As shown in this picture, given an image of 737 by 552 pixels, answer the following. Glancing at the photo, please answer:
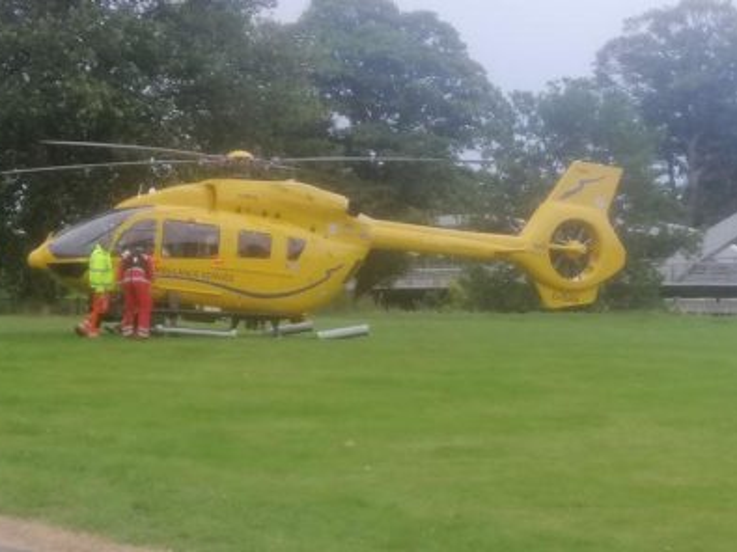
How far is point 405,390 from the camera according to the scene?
16718 millimetres

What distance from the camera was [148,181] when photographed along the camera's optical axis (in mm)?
40510

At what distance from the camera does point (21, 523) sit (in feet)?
32.2

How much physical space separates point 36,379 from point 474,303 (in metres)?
33.1

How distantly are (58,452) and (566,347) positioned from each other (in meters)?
12.6

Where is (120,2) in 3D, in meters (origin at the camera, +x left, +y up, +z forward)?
(6.18, 6.81, 40.48)

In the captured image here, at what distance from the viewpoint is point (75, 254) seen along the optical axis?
23882 millimetres

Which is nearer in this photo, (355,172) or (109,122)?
(109,122)

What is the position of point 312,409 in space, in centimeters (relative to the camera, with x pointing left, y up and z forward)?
(51, -123, 1494)

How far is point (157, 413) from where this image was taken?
47.8ft

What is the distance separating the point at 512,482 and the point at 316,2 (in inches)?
2010

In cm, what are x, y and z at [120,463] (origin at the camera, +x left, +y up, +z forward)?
(178, -134, 1162)

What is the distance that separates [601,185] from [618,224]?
2118 centimetres

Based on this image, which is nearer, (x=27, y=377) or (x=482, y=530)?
(x=482, y=530)

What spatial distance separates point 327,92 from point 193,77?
1796 cm

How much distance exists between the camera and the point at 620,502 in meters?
10.4

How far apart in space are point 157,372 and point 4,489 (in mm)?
7943

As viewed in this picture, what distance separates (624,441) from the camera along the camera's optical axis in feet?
42.8

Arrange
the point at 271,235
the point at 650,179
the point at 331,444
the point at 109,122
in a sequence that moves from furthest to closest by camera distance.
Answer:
1. the point at 650,179
2. the point at 109,122
3. the point at 271,235
4. the point at 331,444

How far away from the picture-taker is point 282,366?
19.5 m

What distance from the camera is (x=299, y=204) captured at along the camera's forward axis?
25.1m

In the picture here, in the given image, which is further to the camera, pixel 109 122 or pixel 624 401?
pixel 109 122

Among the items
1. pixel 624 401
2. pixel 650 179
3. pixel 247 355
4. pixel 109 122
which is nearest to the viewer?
pixel 624 401
